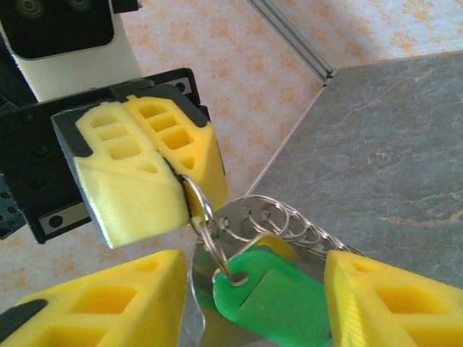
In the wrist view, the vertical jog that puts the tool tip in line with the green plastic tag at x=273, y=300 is 2 centimetres down.
